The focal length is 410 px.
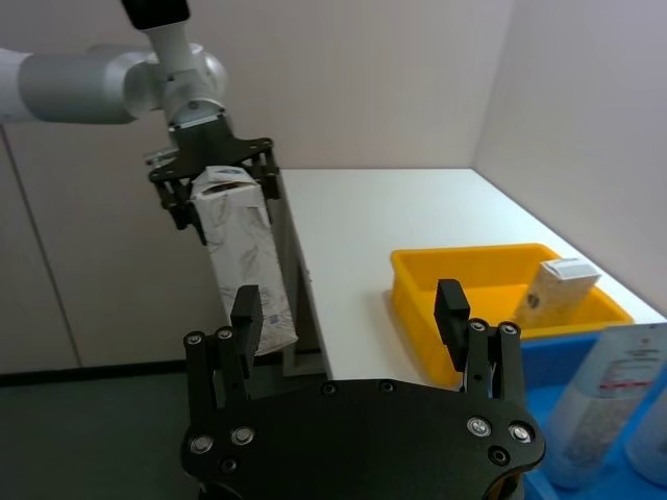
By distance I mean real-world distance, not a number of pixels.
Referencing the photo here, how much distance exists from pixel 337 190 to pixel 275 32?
33.8cm

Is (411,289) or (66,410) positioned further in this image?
(66,410)

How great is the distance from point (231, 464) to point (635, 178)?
710 mm

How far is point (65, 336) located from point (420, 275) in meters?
0.958

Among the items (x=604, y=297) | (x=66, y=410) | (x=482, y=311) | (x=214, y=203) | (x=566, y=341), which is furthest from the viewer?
(x=66, y=410)

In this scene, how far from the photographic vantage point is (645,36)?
57.1cm

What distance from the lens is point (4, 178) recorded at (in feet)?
2.643

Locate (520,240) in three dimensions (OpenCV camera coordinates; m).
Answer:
(0.332, -0.014, 0.731)

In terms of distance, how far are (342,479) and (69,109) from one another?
47.8cm

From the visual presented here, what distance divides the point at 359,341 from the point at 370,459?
1.387 feet

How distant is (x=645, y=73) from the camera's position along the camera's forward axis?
574mm

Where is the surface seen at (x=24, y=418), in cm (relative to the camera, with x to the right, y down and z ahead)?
(-80.1, 44.0, 104.7)

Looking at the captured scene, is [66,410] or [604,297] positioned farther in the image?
[66,410]

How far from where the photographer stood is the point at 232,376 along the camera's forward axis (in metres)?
0.140

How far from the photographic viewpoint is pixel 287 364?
1.254 metres

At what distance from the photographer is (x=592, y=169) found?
0.677 metres

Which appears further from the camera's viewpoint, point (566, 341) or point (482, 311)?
point (482, 311)

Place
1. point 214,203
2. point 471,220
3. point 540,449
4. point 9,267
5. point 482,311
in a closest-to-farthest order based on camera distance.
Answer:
point 540,449, point 214,203, point 482,311, point 471,220, point 9,267

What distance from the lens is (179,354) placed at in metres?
1.159

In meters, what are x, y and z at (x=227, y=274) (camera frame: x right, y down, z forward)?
(-0.058, 0.014, 0.222)

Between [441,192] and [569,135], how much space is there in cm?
26.9

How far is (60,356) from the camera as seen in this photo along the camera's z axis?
3.552 ft

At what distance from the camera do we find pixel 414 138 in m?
0.986
